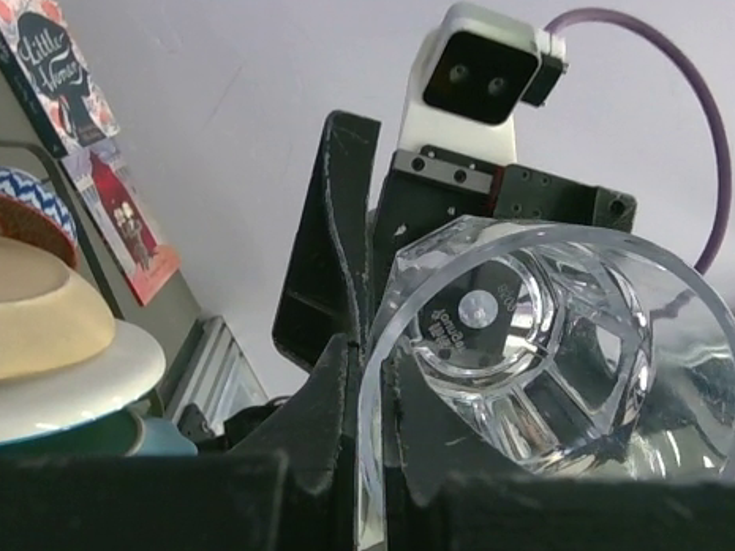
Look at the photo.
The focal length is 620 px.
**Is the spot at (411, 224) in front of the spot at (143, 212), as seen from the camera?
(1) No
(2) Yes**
2

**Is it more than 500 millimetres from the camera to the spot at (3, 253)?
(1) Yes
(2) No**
2

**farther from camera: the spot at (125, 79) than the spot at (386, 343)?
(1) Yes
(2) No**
1

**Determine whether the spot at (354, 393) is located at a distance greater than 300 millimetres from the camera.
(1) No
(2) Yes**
1

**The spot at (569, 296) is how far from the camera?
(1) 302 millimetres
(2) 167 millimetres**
2

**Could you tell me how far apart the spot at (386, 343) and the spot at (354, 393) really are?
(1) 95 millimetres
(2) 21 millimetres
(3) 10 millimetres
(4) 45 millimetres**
2

